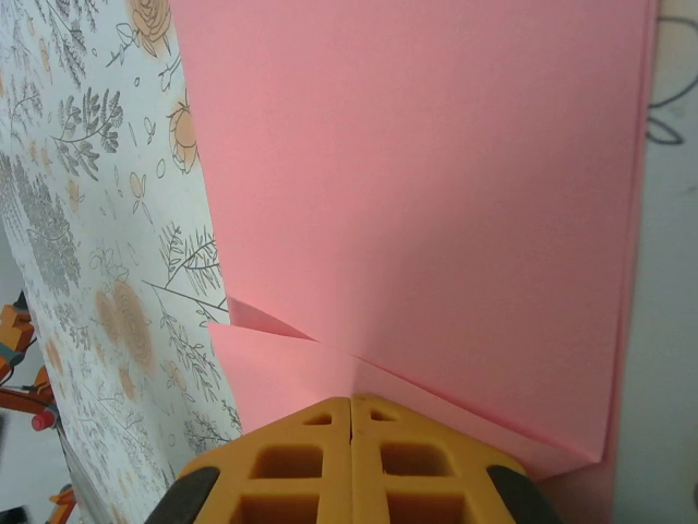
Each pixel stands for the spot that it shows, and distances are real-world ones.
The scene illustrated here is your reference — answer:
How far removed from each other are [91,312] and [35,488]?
492 mm

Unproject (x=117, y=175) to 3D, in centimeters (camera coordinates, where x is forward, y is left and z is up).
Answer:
(16.6, 9.0, 3.3)

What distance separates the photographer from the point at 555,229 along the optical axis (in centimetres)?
5.5

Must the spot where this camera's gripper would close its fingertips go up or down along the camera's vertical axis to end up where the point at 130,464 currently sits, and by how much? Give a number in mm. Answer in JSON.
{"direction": "down", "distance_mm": 102}

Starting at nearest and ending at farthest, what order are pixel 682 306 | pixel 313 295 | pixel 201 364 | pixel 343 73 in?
pixel 682 306, pixel 343 73, pixel 313 295, pixel 201 364

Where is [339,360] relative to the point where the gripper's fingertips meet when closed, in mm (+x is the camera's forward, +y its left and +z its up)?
(0, 3, 12)

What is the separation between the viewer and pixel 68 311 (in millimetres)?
309

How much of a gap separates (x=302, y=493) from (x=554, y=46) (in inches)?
2.57

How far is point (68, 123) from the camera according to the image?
196 millimetres

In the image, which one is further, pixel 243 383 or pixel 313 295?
pixel 243 383

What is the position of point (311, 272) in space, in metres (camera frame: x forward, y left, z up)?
(0.093, 0.008, -0.002)

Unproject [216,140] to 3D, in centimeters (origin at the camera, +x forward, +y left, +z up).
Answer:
(10.8, 3.4, 3.0)

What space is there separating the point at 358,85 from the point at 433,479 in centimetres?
6.3

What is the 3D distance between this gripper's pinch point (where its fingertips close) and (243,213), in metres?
0.055

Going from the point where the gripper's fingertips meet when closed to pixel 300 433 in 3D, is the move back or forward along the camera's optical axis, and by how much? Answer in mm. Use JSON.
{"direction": "back", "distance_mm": 20}

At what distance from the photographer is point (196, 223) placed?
127 millimetres

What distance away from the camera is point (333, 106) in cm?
7.7

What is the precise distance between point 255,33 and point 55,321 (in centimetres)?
37.6

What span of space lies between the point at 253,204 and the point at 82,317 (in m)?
0.239

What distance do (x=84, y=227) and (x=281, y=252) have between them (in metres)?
0.172

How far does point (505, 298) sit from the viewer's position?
0.204 feet

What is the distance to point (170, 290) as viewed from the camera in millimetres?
155

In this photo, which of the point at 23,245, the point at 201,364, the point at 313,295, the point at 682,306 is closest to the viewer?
the point at 682,306

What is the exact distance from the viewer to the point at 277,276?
0.103 m

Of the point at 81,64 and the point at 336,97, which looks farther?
the point at 81,64

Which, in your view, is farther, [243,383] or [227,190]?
[243,383]

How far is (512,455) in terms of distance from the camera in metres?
0.067
